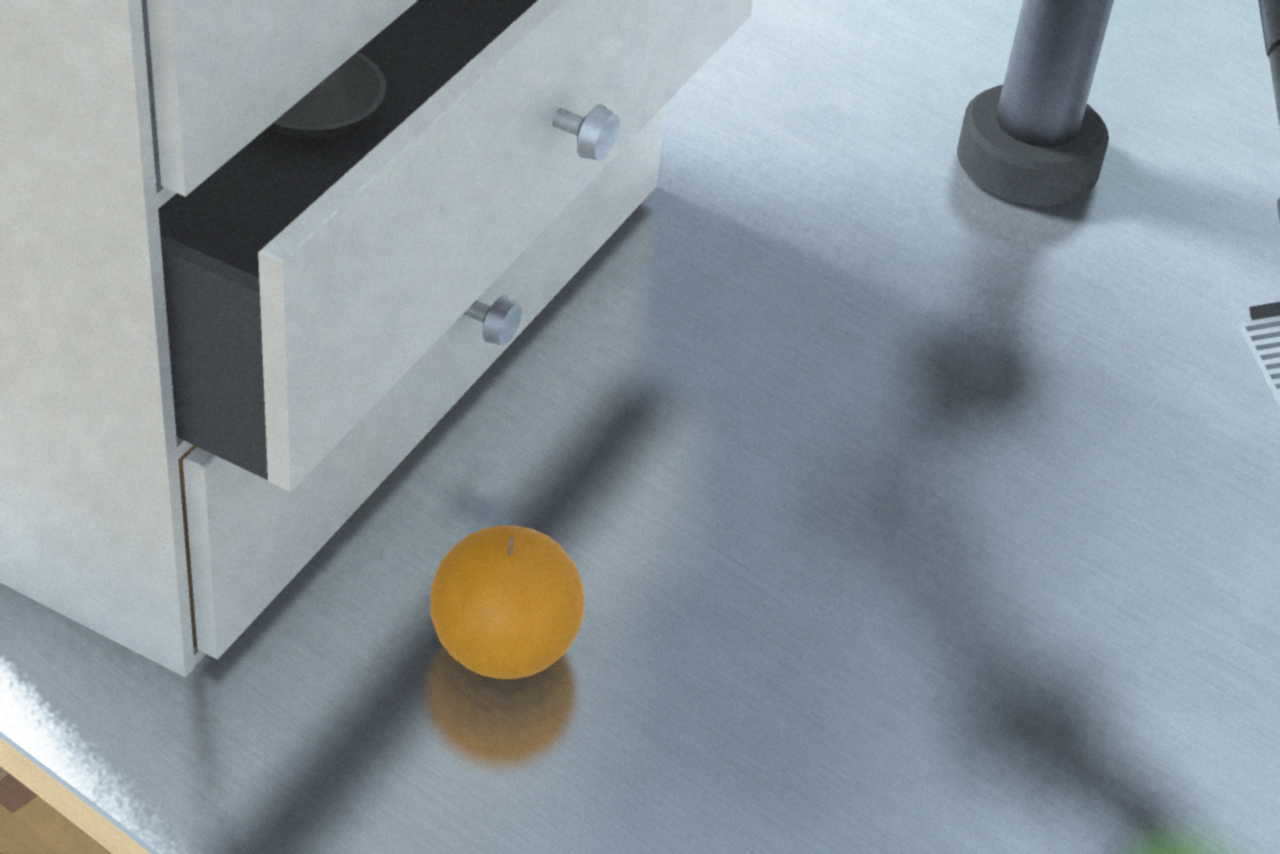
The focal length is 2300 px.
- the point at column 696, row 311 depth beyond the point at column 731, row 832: 0.271 m
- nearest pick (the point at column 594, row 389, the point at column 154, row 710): the point at column 154, row 710
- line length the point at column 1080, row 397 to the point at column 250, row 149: 0.499 m
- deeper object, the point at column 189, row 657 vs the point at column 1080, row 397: the point at column 1080, row 397
